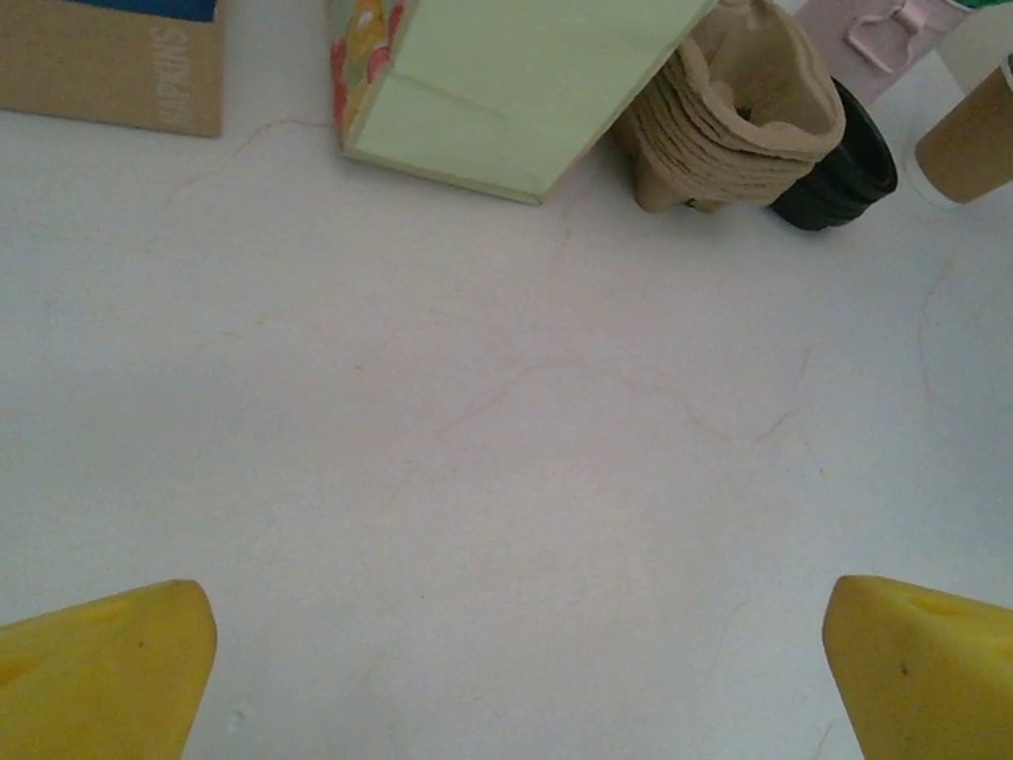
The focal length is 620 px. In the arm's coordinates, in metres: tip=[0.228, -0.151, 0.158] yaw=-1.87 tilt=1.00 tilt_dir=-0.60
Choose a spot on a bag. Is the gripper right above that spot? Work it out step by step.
Bag: at (507, 87)
Where the gripper would land: (347, 664)
Error right in the picture ≈ 0.029 m
Error up in the picture ≈ 0.215 m
Picture right, in the arm's axes = (cos(yaw), sin(yaw)) = (cos(-1.87), sin(-1.87)) = (-0.295, -0.956)
Picture up, in the arm's axes = (-sin(yaw), cos(yaw)) = (0.956, -0.295)
Move = error right · picture right + error up · picture up = 0.029 · (-0.295, -0.956) + 0.215 · (0.956, -0.295) = (0.197, -0.091) m
Target = tip + move = (0.228, -0.151) + (0.197, -0.091) = (0.425, -0.242) m
Distance to move = √(0.197² + (-0.091)²) = 0.217 m
Lined up (within 0.02 m)? 0.217 ≥ 0.02, so no
